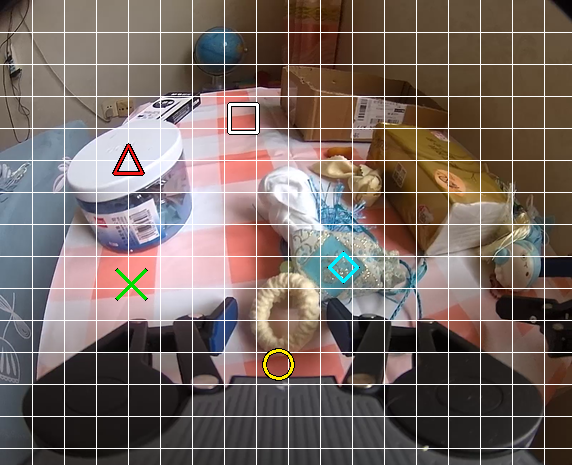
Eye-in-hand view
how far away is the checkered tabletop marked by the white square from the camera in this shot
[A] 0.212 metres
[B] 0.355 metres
[B] 0.355 metres
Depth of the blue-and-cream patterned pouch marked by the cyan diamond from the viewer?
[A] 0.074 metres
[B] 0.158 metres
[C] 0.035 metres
[B] 0.158 metres
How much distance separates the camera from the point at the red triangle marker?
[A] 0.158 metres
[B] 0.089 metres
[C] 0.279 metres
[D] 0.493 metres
[A] 0.158 metres
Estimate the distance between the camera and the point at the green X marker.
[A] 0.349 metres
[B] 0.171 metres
[B] 0.171 metres
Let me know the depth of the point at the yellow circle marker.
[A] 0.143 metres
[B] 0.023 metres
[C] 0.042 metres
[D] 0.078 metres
[A] 0.143 metres
